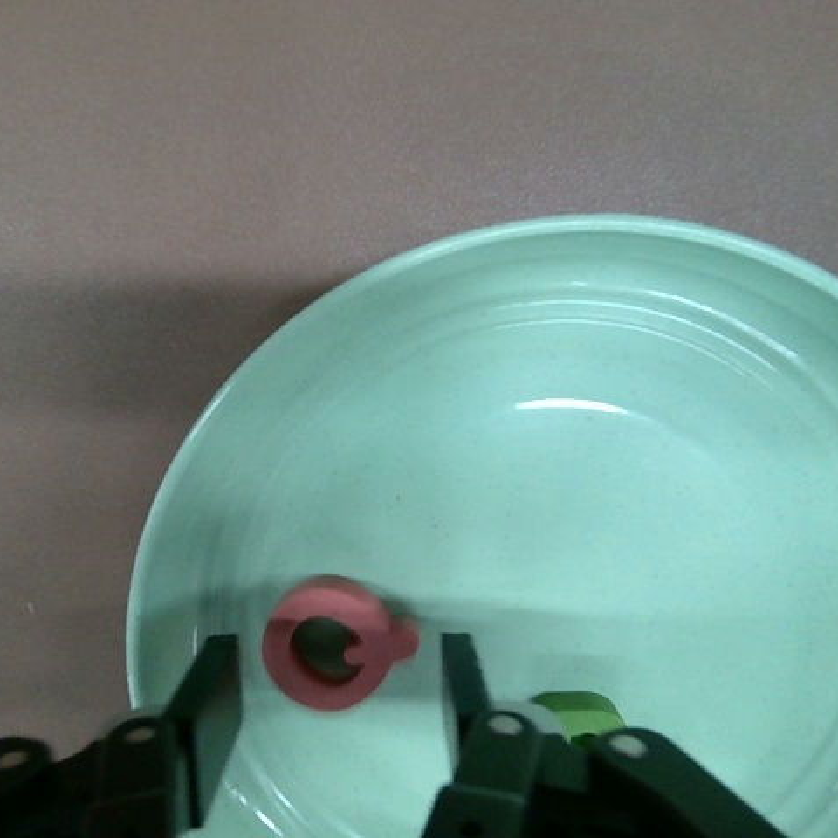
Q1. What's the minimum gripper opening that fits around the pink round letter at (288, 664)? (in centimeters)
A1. Something like 3.1 centimeters.

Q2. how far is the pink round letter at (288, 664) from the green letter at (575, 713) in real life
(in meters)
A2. Somewhere around 0.071 meters.

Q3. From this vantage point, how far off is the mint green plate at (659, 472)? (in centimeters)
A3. The depth is 16.0 centimeters.

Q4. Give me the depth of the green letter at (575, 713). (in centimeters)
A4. 16.4 centimeters or so.

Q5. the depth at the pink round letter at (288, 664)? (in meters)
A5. It's roughly 0.163 meters from the lens.

